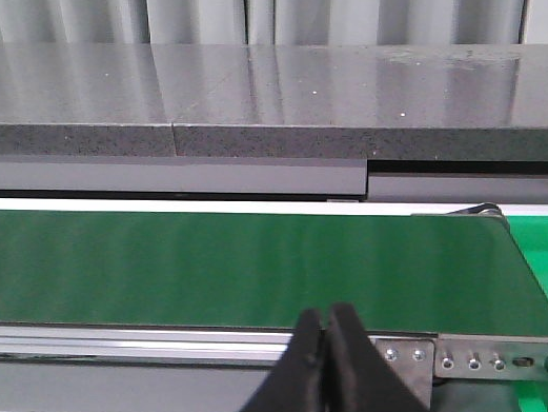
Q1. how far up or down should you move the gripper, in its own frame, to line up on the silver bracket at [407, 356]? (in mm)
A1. down 116 millimetres

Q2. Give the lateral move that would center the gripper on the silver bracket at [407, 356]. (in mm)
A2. right 45 millimetres

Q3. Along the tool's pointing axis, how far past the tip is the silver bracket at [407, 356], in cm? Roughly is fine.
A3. 15 centimetres

